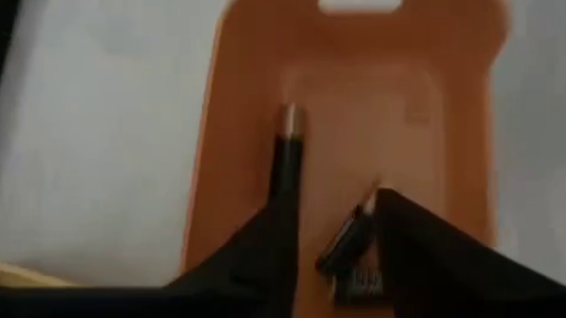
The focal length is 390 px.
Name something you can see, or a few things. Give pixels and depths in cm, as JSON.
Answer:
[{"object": "orange bin", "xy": [458, 101], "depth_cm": 15.8}]

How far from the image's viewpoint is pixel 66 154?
0.207m

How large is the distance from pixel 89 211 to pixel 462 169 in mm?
175

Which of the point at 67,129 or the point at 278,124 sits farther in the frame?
the point at 67,129

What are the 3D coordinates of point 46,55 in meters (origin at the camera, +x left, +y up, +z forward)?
(0.134, 0.059, 0.222)

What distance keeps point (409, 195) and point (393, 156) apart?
1.8cm

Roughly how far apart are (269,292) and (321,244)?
0.358 ft

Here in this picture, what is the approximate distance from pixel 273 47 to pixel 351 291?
0.109 m

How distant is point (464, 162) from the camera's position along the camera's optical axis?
151 mm

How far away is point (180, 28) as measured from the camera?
209 mm

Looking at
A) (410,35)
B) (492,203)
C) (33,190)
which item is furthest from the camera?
(33,190)

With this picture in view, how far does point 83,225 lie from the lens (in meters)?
0.198

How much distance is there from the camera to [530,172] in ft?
0.538

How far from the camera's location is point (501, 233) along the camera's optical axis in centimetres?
16.2

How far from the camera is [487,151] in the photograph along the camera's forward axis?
13.5 centimetres

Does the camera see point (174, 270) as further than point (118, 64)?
No

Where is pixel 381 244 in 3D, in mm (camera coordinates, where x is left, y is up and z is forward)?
(-25, -21, 98)

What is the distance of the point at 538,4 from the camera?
17.6cm
